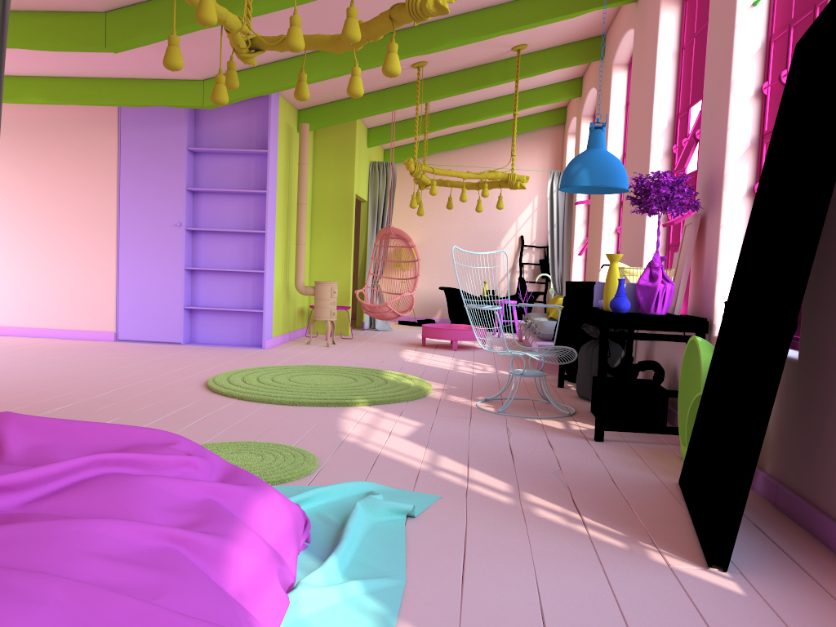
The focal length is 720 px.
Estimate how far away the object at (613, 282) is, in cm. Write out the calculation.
Edge pixels: (614, 253), (609, 311)
Physical size ~ 38.7 cm
Size in the image = sqrt((614 - 609)**2 + (311 - 253)**2) = 58 px
Distance = focal length * physical size / size in the image = 720 * 38.7 / 58 = 480.4 cm
